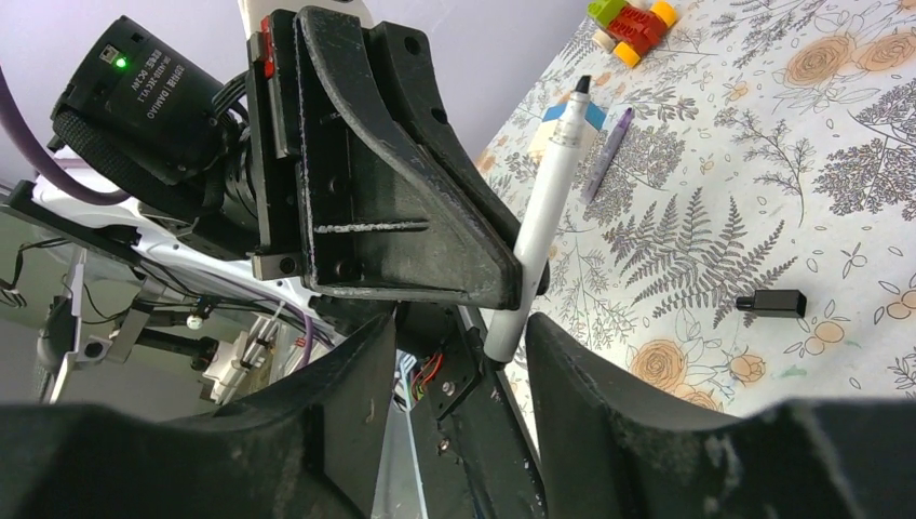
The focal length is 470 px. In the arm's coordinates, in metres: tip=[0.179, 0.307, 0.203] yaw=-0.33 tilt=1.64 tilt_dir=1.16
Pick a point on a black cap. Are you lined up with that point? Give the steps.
Black cap: pixel (772, 303)
Going straight down, the gripper lands at: (459, 322)
Offset right in the image ≈ 0.049 m
Offset up in the image ≈ 0.075 m
Image right, in the arm's axes = (cos(yaw), sin(yaw)) = (cos(-0.33), sin(-0.33)) = (0.946, -0.324)
Image up, in the arm's axes = (-sin(yaw), cos(yaw)) = (0.324, 0.946)
Move = offset right × image right + offset up × image up = 0.049 × (0.946, -0.324) + 0.075 × (0.324, 0.946) = (0.071, 0.055) m
New position = tip + move = (0.179, 0.307) + (0.071, 0.055) = (0.250, 0.362) m
Distance to move = √(0.071² + 0.055²) = 0.090 m
Lined up (within 0.02 m)? 0.090 ≥ 0.02, so no
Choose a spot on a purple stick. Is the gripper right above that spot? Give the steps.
Purple stick: pixel (605, 154)
Going straight down, the gripper lands at: (459, 322)
Offset right in the image ≈ -0.005 m (measured in the arm's xy plane; from this camera angle, the point appears right of the landing spot)
Offset up in the image ≈ 0.301 m
Image right, in the arm's axes = (cos(yaw), sin(yaw)) = (cos(-0.33), sin(-0.33)) = (0.946, -0.324)
Image up, in the arm's axes = (-sin(yaw), cos(yaw)) = (0.324, 0.946)
Move = offset right × image right + offset up × image up = -0.005 × (0.946, -0.324) + 0.301 × (0.324, 0.946) = (0.093, 0.286) m
New position = tip + move = (0.179, 0.307) + (0.093, 0.286) = (0.272, 0.593) m
Distance to move = √(0.093² + 0.286²) = 0.301 m
Lined up (within 0.02 m)? 0.301 ≥ 0.02, so no
